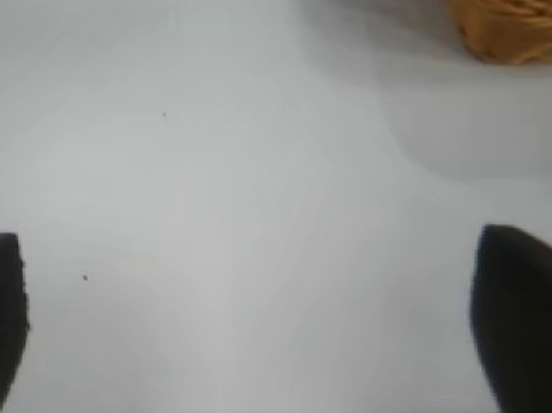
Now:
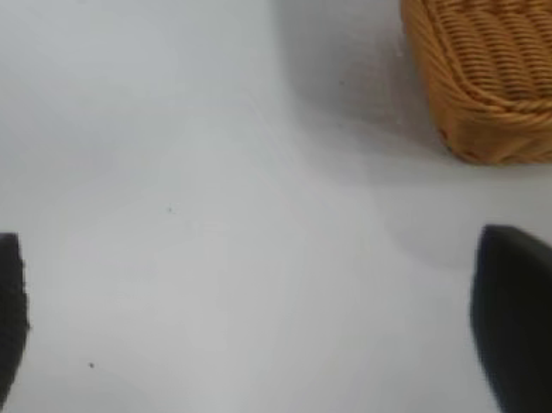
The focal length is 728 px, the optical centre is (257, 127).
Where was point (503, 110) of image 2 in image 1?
[534, 13]
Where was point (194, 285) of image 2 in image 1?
[190, 192]
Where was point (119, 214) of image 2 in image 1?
[109, 115]
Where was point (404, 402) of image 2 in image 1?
[405, 315]
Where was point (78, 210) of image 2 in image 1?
[65, 110]
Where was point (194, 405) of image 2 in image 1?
[190, 317]
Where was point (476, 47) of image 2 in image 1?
out of view
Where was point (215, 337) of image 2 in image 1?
[212, 247]
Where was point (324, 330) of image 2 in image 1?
[325, 241]
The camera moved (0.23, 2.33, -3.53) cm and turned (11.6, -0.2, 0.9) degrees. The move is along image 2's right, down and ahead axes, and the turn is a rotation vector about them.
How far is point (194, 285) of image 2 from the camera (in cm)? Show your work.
In image 1: (190, 192)
Lens distortion: small
Corrected for the turn = (190, 192) rotated by (-11.6, 0.2, -0.9) degrees = (192, 346)
Parallax in y = 346 − 285 = 61 px
Pixels from centre = 346 − 127 = 219 px
Depth = (focal length × move down − pixels from centre × move ahead) ÷ parallax = (728 × 2.33 − 219 × (-3.53)) ÷ 61 = (1696.24 − (-773.07)) ÷ 61 = 2469.31 ÷ 61 = 40.5 cm
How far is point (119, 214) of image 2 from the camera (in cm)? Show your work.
In image 1: (109, 115)
Lens distortion: small
Corrected for the turn = (109, 115) rotated by (-11.6, 0.2, -0.9) degrees = (110, 266)
Parallax in y = 266 − 214 = 52 px
Pixels from centre = 266 − 127 = 139 px
Depth = (focal length × move down − pixels from centre × move ahead) ÷ parallax = (728 × 2.33 − 139 × (-3.53)) ÷ 52 = (1696.24 − (-490.67)) ÷ 52 = 2186.91 ÷ 52 = 42.1 cm
